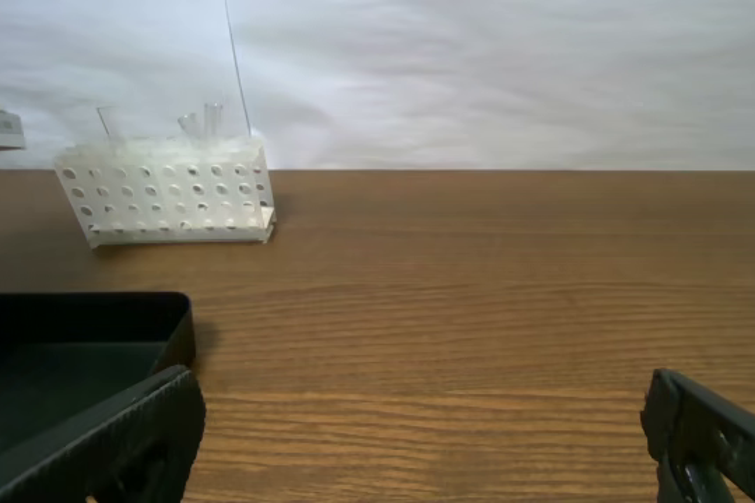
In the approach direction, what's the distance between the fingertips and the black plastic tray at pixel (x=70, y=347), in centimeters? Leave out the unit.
18.7

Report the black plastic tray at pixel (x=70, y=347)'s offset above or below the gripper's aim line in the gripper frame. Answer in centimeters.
14.6 down

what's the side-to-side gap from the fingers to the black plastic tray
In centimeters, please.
26.4 left

